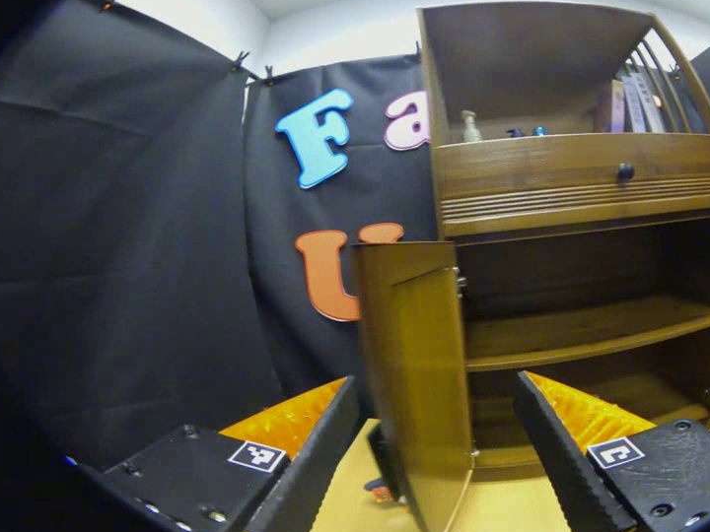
[INFO] measured depth of the surface at (593, 247): 58.6 cm
[INFO] the surface at (224, 415) vs the surface at (602, 48) nearer: The surface at (602, 48)
[INFO] spatial distance the surface at (586, 62) to the surface at (215, 63): 108.3 cm
[INFO] the surface at (414, 104) to the surface at (224, 415) dist: 112.3 cm
